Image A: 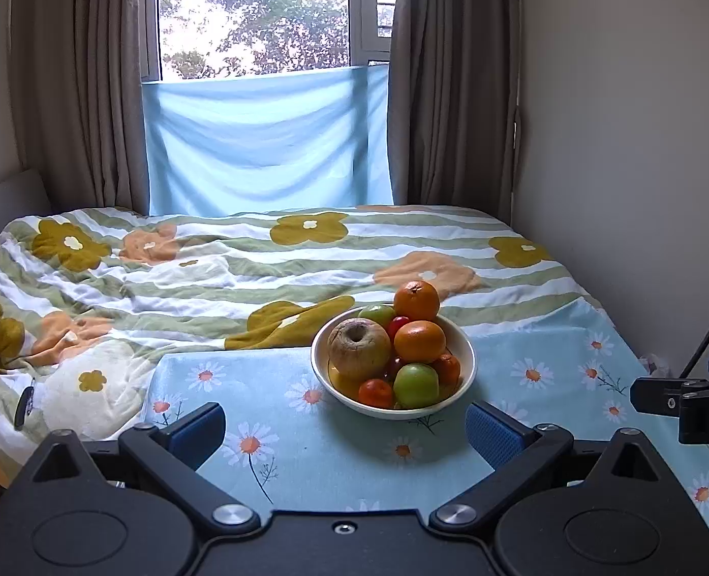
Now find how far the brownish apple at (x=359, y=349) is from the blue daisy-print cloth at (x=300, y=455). approx. 0.132 m
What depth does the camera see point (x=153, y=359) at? approx. 0.735 m
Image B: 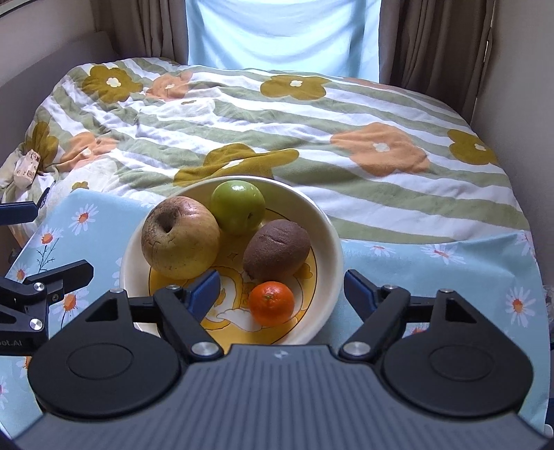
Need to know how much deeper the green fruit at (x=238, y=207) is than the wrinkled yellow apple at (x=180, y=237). approx. 0.044 m
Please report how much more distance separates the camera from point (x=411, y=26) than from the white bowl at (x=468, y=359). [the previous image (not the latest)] approx. 0.820 m
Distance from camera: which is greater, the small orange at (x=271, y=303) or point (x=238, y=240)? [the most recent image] point (x=238, y=240)
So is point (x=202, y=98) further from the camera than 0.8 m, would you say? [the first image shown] yes
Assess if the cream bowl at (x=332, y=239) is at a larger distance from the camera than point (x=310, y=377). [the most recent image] yes
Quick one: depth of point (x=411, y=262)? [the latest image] approx. 0.243 m
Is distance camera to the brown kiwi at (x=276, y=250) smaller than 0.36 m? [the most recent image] yes
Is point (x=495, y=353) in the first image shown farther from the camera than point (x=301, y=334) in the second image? yes
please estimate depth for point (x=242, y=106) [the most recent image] approx. 0.850 m
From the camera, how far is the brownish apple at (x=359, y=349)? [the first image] approx. 0.413 m
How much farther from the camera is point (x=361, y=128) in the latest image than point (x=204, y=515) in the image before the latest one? 0.695 m
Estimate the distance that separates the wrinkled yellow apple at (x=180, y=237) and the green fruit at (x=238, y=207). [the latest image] approx. 0.064 m
